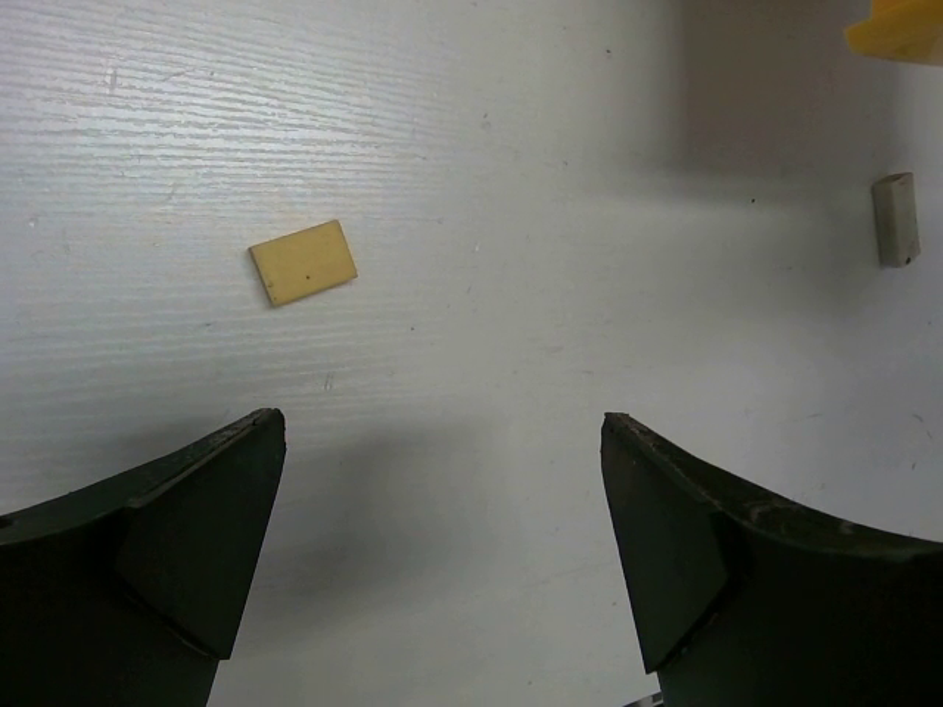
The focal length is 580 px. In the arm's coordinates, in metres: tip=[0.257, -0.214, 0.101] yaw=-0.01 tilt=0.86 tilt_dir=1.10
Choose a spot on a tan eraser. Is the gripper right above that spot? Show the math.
Tan eraser: pixel (310, 261)
Going straight down, the gripper lands at: (345, 374)
Gap right in the picture ≈ -0.014 m
Gap up in the picture ≈ 0.044 m
Picture right, in the arm's axes = (cos(yaw), sin(yaw)) = (cos(-0.01), sin(-0.01)) = (1.000, -0.010)
Picture up, in the arm's axes = (-sin(yaw), cos(yaw)) = (0.010, 1.000)
Move = gap right × picture right + gap up × picture up = -0.014 × (1.000, -0.010) + 0.044 × (0.010, 1.000) = (-0.014, 0.044) m
New position = tip + move = (0.257, -0.214) + (-0.014, 0.044) = (0.243, -0.170) m
Length of the move = √((-0.014)² + 0.044²) = 0.046 m
Lined up (within 0.02 m)? 0.046 ≥ 0.02, so no
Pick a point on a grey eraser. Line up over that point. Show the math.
Grey eraser: pixel (892, 192)
Going straight down, the gripper lands at: (345, 374)
Gap right in the picture ≈ 0.326 m
Gap up in the picture ≈ 0.089 m
Picture right, in the arm's axes = (cos(yaw), sin(yaw)) = (cos(-0.01), sin(-0.01)) = (1.000, -0.010)
Picture up, in the arm's axes = (-sin(yaw), cos(yaw)) = (0.010, 1.000)
Move = gap right × picture right + gap up × picture up = 0.326 × (1.000, -0.010) + 0.089 × (0.010, 1.000) = (0.327, 0.086) m
New position = tip + move = (0.257, -0.214) + (0.327, 0.086) = (0.584, -0.128) m
Length of the move = √(0.327² + 0.086²) = 0.338 m
Already lined up (within 0.02 m)? 0.338 ≥ 0.02, so no
